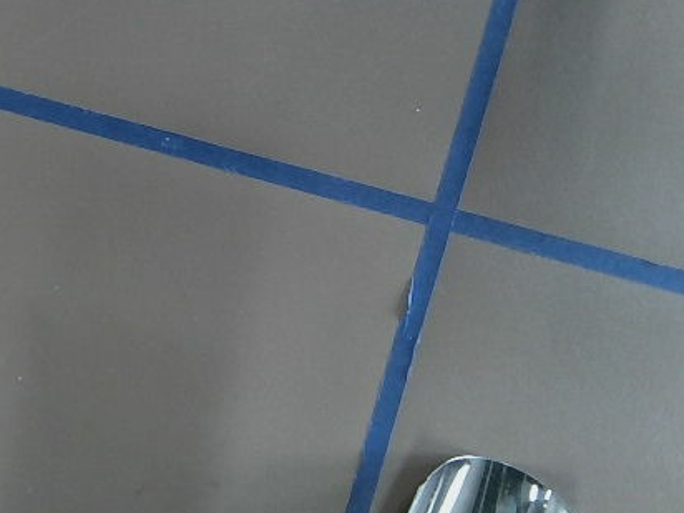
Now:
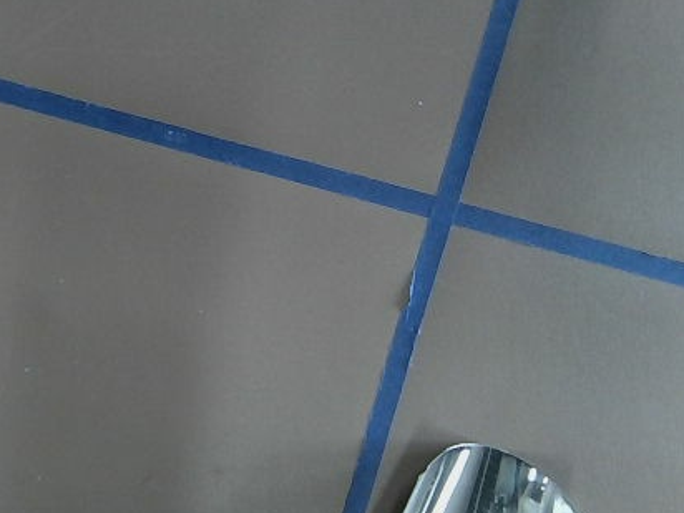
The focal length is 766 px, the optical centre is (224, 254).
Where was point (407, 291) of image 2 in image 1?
[406, 299]
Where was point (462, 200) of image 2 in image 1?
[460, 207]
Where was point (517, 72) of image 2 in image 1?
[514, 80]
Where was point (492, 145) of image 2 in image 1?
[490, 152]
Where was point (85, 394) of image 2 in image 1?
[79, 403]
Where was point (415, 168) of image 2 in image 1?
[414, 175]
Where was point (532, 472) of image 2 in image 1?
[534, 489]
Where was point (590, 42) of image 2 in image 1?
[587, 50]
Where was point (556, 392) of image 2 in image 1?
[559, 403]
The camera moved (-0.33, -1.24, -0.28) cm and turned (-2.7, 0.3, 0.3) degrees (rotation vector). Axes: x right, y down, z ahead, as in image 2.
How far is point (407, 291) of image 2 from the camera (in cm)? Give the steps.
Match in image 1: (406, 299)
Lens distortion: small
Without the rotation = (406, 299) rotated by (2.7, -0.3, -0.3) degrees = (402, 262)
Parallax in y = 262 - 291 = -29 px
Pixels from centre = 262 - 254 = 8 px
Depth = (focal length * move down - pixels from centre * move ahead) / parallax = (766 * (-1.24) - 8 * (-0.28)) / (-29) = (-949.84 - (-2.24)) / (-29) = -947.6 / (-29) = 32.7 cm
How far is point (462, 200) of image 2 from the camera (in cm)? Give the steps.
Match in image 1: (460, 207)
Lens distortion: small
Without the rotation = (460, 207) rotated by (2.7, -0.3, -0.3) degrees = (456, 170)
Parallax in y = 170 - 200 = -30 px
Pixels from centre = 170 - 254 = -84 px
Depth = (focal length * move down - pixels from centre * move ahead) / parallax = (766 * (-1.24) - (-84) * (-0.28)) / (-30) = (-949.84 - 23.52) / (-30) = -973.36 / (-30) = 32.4 cm
